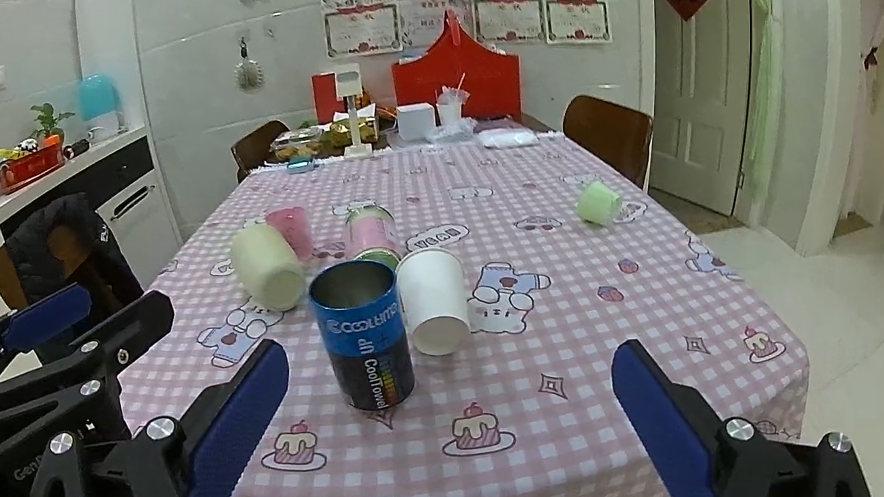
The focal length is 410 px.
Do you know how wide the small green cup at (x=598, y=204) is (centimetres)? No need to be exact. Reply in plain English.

The small green cup at (x=598, y=204) is roughly 6 cm across.

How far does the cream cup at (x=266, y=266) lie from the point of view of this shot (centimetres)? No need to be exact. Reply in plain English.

From the viewpoint of this photo, the cream cup at (x=266, y=266) is 42 cm away.

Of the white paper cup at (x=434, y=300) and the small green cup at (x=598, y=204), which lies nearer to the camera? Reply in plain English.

Out of the white paper cup at (x=434, y=300) and the small green cup at (x=598, y=204), closest to the camera is the white paper cup.

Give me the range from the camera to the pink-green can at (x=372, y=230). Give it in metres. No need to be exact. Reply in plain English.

From the viewpoint of this photo, the pink-green can at (x=372, y=230) is 0.47 m away.

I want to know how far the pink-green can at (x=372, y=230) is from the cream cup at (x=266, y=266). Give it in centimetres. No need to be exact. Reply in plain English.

Measured in 3D, the distance from the pink-green can at (x=372, y=230) to the cream cup at (x=266, y=266) is 13 cm.

